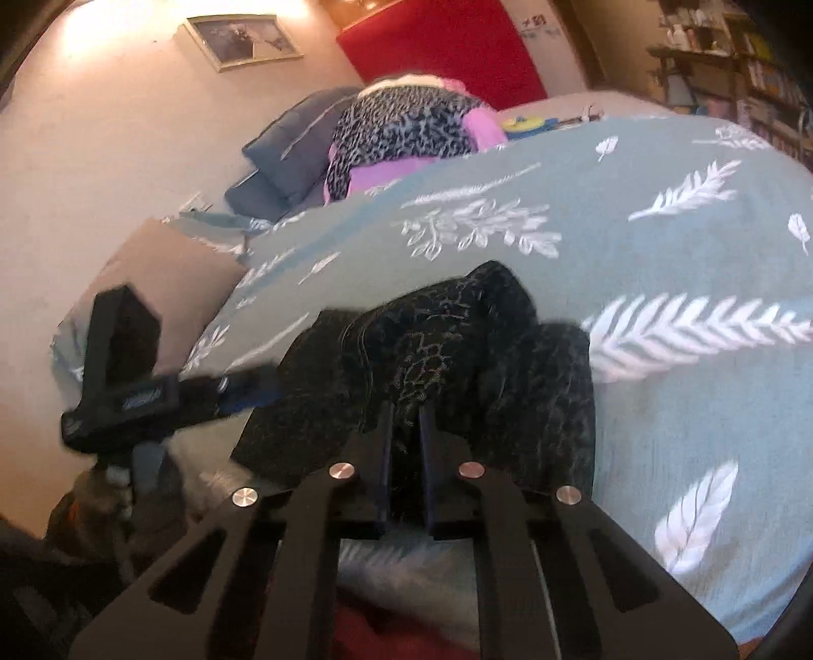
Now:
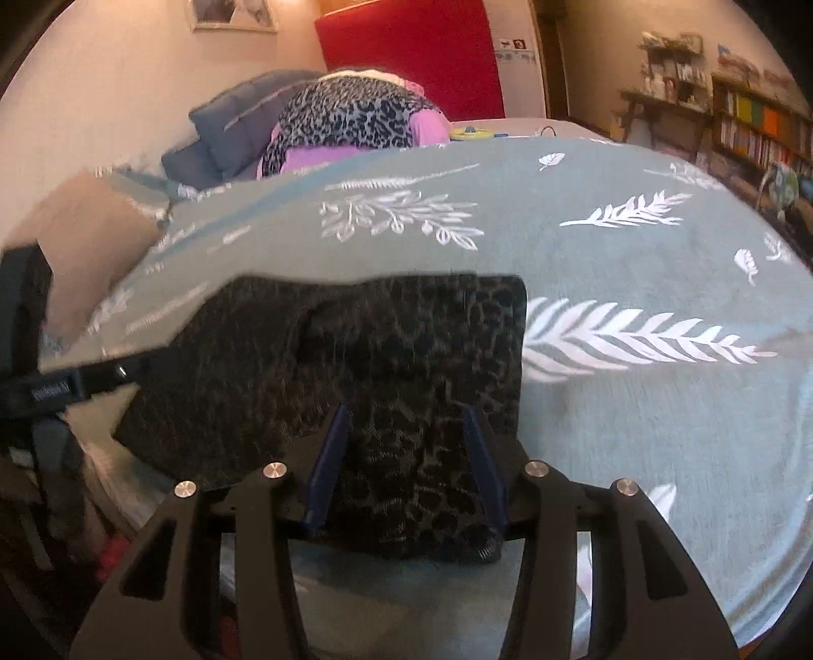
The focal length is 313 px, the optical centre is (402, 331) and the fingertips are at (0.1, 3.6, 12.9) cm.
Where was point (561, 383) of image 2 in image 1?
[643, 378]
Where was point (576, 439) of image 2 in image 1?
[657, 430]
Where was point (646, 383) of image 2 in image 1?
[714, 372]
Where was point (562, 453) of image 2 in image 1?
[646, 443]
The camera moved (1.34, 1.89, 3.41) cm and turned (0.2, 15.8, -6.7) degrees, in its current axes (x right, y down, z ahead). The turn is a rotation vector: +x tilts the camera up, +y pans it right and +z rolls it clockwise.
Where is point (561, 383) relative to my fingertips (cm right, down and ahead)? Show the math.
Same point in image 1: (643, 378)
Lens distortion: too large to triangulate
Depth ≈ 18.1 cm
Right of the camera ≈ 10.2 cm
Down from the camera ≈ 3.4 cm
Offset = (right, down, depth) − fingertips = (10.2, 3.4, 18.1) − (0.1, 3.6, 12.9) = (10.1, -0.2, 5.2) cm
Between the fingers? no
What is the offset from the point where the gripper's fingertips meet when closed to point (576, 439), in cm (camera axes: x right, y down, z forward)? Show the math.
Same point in image 1: (657, 430)
Lens distortion: too large to triangulate
Depth ≈ 14.6 cm
Right of the camera ≈ 9.6 cm
Down from the camera ≈ 6.0 cm
Offset = (right, down, depth) − fingertips = (9.6, 6.0, 14.6) − (0.1, 3.6, 12.9) = (9.5, 2.4, 1.7) cm
Between the fingers? no
